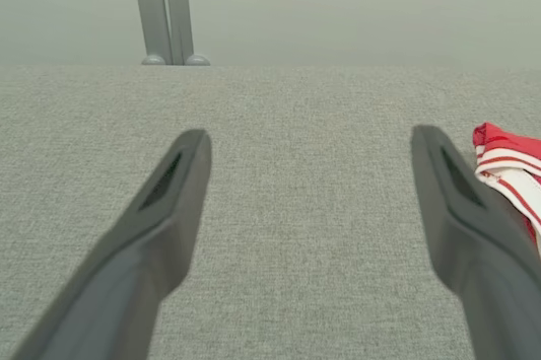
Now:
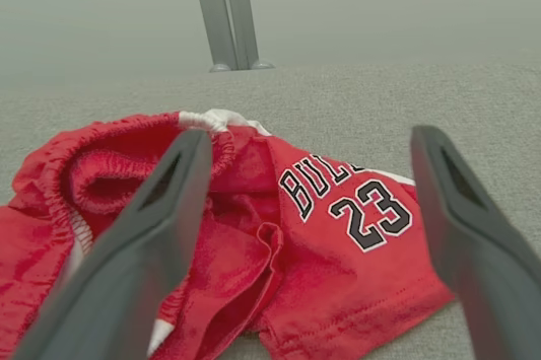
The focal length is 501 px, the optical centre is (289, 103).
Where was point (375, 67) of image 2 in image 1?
[296, 73]
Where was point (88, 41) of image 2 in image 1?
[16, 19]
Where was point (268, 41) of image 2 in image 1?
[204, 36]
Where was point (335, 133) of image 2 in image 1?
[245, 137]
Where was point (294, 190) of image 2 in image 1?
hidden
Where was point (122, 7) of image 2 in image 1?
out of view
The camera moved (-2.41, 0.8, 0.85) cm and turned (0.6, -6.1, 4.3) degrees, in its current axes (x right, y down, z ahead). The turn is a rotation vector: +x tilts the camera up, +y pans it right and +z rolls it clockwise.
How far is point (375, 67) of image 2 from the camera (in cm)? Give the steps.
In image 1: (296, 73)
Lens distortion: small
Corrected for the turn = (296, 73) rotated by (-0.6, 6.1, -4.3) degrees = (347, 76)
Disparity in x = 347 - 375 = -28 px
Pixels from centre = 347 - 289 = 58 px
Depth = (focal length * move right - pixels from centre * move ahead) / disparity = (501 * (-2.41) - 58 * 0.85) / (-28) = (-1207.41 - 49.3) / (-28) = -1256.71 / (-28) = 44.9 cm
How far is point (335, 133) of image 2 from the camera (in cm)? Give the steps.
In image 1: (245, 137)
Lens distortion: small
Corrected for the turn = (245, 137) rotated by (-0.6, 6.1, -4.3) degrees = (301, 143)
Disparity in x = 301 - 335 = -34 px
Pixels from centre = 301 - 289 = 12 px
Depth = (focal length * move right - pixels from centre * move ahead) / disparity = (501 * (-2.41) - 12 * 0.85) / (-34) = (-1207.41 - 10.2) / (-34) = -1217.61 / (-34) = 35.8 cm
